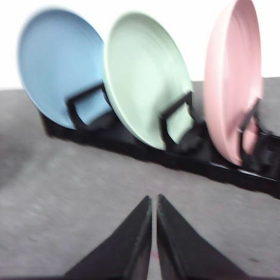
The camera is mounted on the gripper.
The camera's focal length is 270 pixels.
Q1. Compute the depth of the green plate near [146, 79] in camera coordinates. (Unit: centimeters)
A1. 41.4 cm.

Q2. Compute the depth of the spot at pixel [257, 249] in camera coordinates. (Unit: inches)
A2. 9.9 in.

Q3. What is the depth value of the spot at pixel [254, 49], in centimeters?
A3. 38.0 cm.

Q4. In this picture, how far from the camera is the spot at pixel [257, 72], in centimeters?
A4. 39.7 cm.

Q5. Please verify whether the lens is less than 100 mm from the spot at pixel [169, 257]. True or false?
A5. True.

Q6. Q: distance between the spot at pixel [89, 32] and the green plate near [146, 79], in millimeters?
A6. 170 mm.

